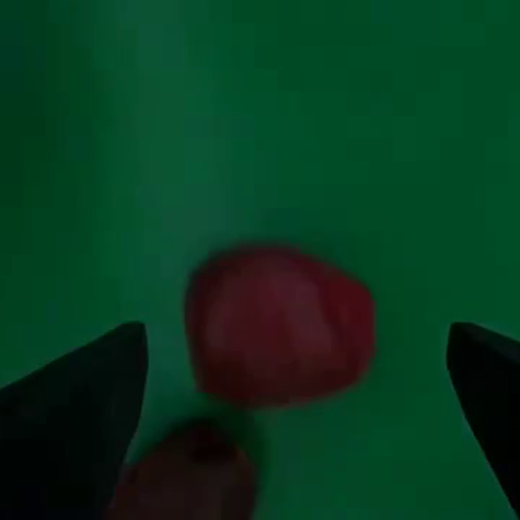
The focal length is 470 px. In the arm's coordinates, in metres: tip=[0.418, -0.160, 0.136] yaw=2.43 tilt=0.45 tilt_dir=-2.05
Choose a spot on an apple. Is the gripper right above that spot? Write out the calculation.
Apple: pixel (279, 325)
Spot straight below the gripper: (307, 320)
Error right in the image ≈ -0.012 m
Error up in the image ≈ -0.003 m
Image right, in the arm's axes = (cos(yaw), sin(yaw)) = (cos(2.43), sin(2.43)) = (-0.757, 0.653)
Image up, in the arm's axes = (-sin(yaw), cos(yaw)) = (-0.653, -0.757)
Move = error right × image right + error up × image up = -0.012 × (-0.757, 0.653) + (-0.003) × (-0.653, -0.757) = (0.011, -0.006) m
Target = tip + move = (0.418, -0.160) + (0.011, -0.006) = (0.429, -0.166) m
Distance to move = √(0.011² + (-0.006)²) = 0.013 m
Lined up (within 0.02 m)? 0.013 < 0.02, so yes
